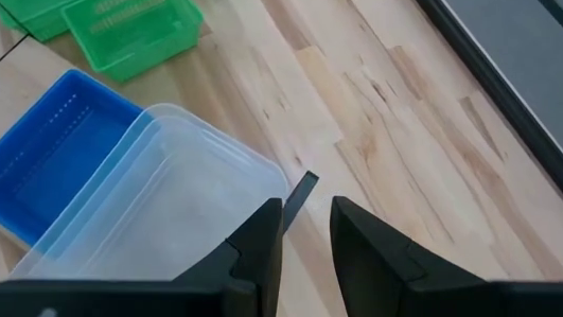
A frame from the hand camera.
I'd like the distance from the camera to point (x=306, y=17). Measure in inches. ~21.0 inches.
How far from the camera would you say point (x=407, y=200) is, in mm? ~454 millimeters.
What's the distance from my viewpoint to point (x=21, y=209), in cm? ~34.4 centimeters.
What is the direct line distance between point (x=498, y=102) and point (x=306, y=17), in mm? ~311 millimeters.
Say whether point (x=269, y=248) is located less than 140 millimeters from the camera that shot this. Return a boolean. True
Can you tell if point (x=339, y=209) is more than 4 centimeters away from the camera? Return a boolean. True
